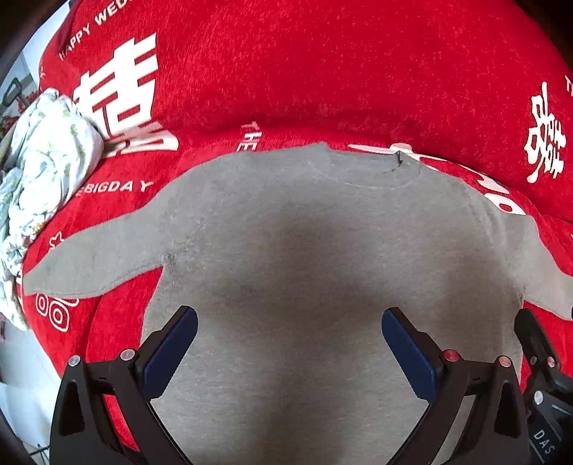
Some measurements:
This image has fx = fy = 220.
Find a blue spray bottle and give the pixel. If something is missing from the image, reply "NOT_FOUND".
NOT_FOUND

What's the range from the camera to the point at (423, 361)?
Roughly 6.4 cm.

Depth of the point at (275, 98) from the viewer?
Roughly 26.1 cm.

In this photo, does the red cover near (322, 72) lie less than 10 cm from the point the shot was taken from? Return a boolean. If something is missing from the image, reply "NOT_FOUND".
False

